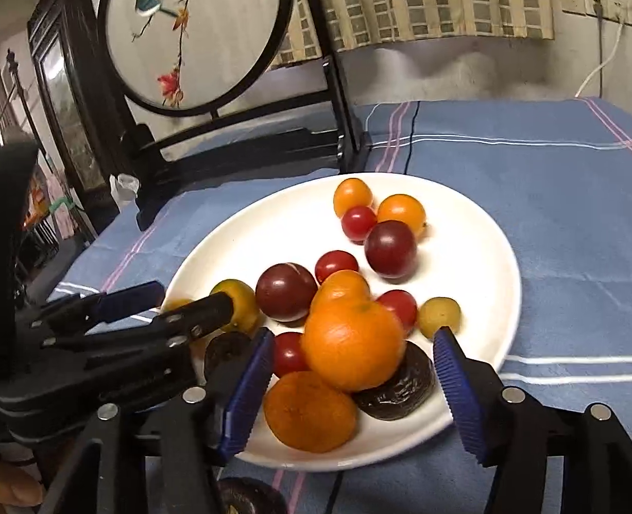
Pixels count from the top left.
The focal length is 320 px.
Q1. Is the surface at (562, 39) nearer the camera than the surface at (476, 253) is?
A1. No

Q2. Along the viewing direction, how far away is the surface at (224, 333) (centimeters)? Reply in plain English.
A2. About 19.4cm from the camera.

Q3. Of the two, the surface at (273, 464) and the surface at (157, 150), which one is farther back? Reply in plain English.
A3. My answer is the surface at (157, 150).

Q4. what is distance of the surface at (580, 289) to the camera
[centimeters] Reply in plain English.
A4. Estimated at 16.0cm.

